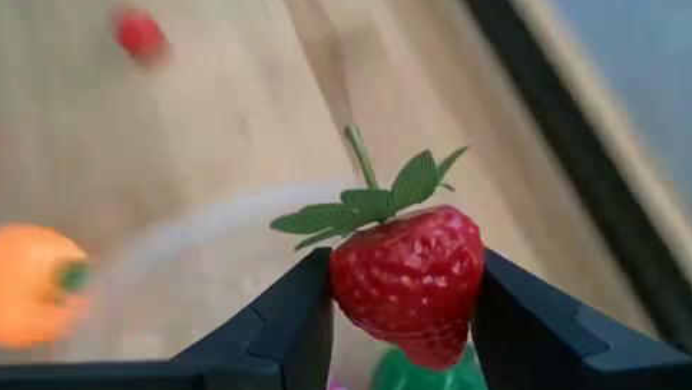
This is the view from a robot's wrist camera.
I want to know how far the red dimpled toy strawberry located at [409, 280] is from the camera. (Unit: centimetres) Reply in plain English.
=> 8.4 centimeters, roughly.
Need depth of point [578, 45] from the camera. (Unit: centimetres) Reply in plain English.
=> 23.7 centimeters.
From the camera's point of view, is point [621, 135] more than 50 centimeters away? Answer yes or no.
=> No.
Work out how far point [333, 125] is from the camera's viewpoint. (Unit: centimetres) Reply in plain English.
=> Maybe 25.3 centimeters.
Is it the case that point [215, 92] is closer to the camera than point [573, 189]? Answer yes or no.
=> No.
